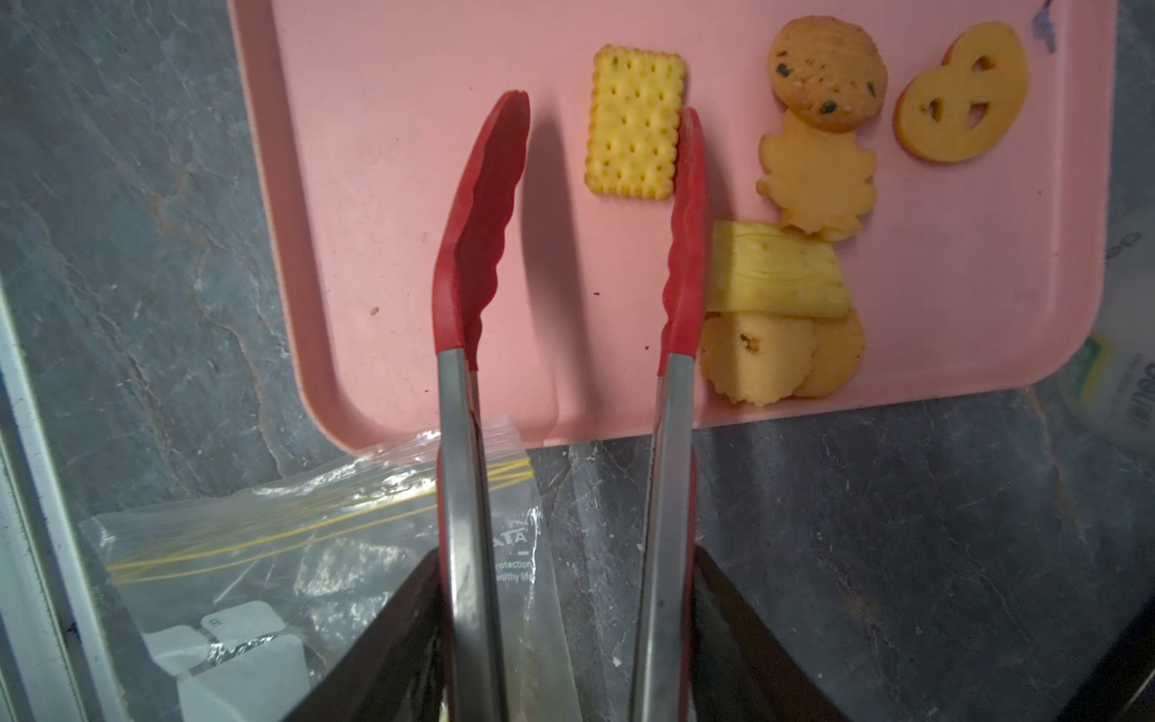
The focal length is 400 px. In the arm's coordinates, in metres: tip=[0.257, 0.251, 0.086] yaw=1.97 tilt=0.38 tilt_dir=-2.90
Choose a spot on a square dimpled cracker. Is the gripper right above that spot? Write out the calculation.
Square dimpled cracker: pixel (639, 81)
Where the gripper would land: (560, 460)
Error right in the picture ≈ 0.027 m
Error up in the picture ≈ 0.133 m
Picture right, in the arm's axes = (cos(yaw), sin(yaw)) = (cos(1.97), sin(1.97)) = (-0.389, 0.921)
Picture up, in the arm's axes = (-sin(yaw), cos(yaw)) = (-0.921, -0.389)
Move = error right × picture right + error up × picture up = 0.027 × (-0.389, 0.921) + 0.133 × (-0.921, -0.389) = (-0.133, -0.027) m
Target = tip + move = (0.257, 0.251) + (-0.133, -0.027) = (0.124, 0.224) m
Distance to move = √((-0.133)² + (-0.027)²) = 0.136 m
Lined up (within 0.02 m)? 0.136 ≥ 0.02, so no
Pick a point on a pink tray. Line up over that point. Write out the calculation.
Pink tray: pixel (375, 83)
Where the gripper would land: (560, 460)
Error right in the picture ≈ -0.068 m
Error up in the picture ≈ 0.136 m
Picture right, in the arm's axes = (cos(yaw), sin(yaw)) = (cos(1.97), sin(1.97)) = (-0.389, 0.921)
Picture up, in the arm's axes = (-sin(yaw), cos(yaw)) = (-0.921, -0.389)
Move = error right × picture right + error up × picture up = -0.068 × (-0.389, 0.921) + 0.136 × (-0.921, -0.389) = (-0.099, -0.116) m
Target = tip + move = (0.257, 0.251) + (-0.099, -0.116) = (0.158, 0.135) m
Distance to move = √((-0.099)² + (-0.116)²) = 0.153 m
Lined up before the move (within 0.02 m)? 0.153 ≥ 0.02, so no
